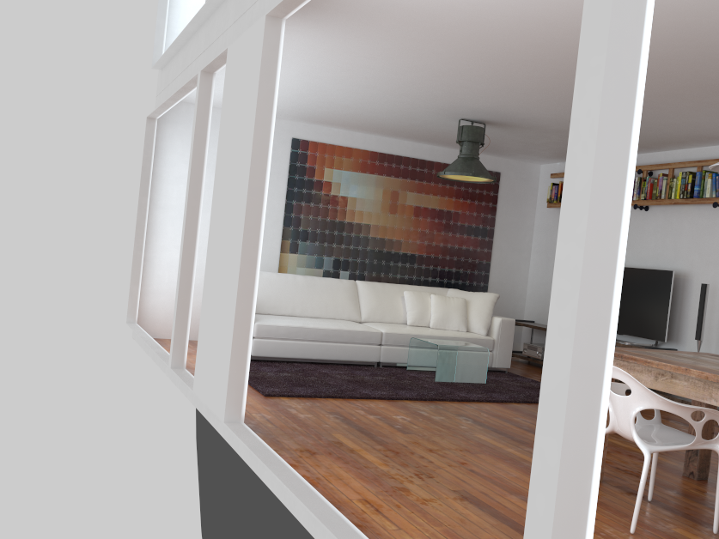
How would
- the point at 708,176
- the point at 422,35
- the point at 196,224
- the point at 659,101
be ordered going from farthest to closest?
the point at 708,176 → the point at 659,101 → the point at 196,224 → the point at 422,35

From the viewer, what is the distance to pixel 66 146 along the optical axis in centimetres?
880

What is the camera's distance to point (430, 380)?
275 inches

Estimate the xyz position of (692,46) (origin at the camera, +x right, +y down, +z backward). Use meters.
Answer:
(1.94, -1.29, -4.46)

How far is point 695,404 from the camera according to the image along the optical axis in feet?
14.8

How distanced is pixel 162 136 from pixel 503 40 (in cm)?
434

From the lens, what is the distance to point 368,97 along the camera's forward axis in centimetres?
680

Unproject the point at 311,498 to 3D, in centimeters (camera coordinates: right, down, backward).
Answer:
(-18, 86, -285)

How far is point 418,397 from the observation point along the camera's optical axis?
19.9ft

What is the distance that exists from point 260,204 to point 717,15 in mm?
2523

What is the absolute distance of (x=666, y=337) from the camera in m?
7.48

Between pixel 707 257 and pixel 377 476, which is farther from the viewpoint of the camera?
pixel 707 257

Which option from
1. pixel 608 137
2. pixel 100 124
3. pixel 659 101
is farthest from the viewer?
pixel 100 124

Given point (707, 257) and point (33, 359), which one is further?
point (33, 359)

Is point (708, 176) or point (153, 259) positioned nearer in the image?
point (708, 176)

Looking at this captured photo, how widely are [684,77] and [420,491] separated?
11.0 ft

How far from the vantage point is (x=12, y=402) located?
7929 mm

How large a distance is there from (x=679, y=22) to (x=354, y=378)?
12.5 ft

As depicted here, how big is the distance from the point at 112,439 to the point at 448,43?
5.94 metres

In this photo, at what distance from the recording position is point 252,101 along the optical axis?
13.0 ft

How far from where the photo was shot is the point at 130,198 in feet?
30.5

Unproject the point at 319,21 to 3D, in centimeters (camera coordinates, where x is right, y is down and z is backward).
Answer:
(-25, -153, -470)

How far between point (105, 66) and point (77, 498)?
16.0ft
